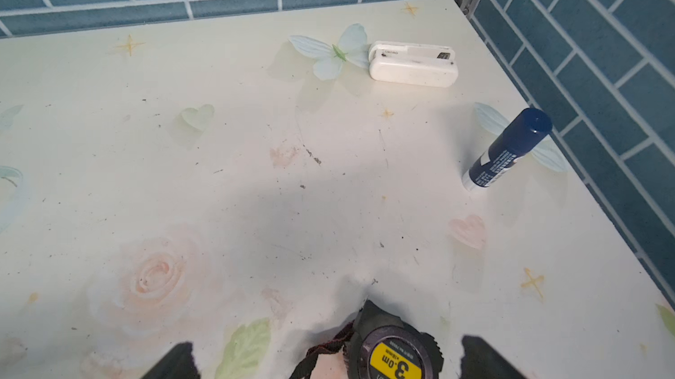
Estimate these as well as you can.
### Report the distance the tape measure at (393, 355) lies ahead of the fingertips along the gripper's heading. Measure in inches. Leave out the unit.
2.8

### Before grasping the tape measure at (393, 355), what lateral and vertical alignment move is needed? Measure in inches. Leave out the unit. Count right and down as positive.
(1.9, 4.1)

